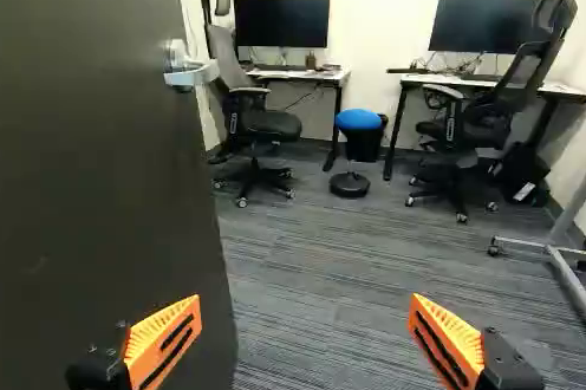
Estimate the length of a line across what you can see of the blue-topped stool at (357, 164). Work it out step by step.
True span ≈ 62.5 cm
Opposite edges: (354, 198), (362, 109)
Span in the image = √((362 - 354)² + (198 - 109)²) = 89 px
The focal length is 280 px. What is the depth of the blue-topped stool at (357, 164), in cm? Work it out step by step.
Distance from the camera = focal length × true span / span in the image = 280 × 62.5 / 89 = 196.6 cm
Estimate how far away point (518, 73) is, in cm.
145.4
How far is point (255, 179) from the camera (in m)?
2.276
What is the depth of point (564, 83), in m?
2.112
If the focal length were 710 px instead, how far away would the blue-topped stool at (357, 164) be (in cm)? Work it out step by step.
Distance from the camera = focal length × true span / span in the image = 710 × 62.5 / 89 = 498.6 cm
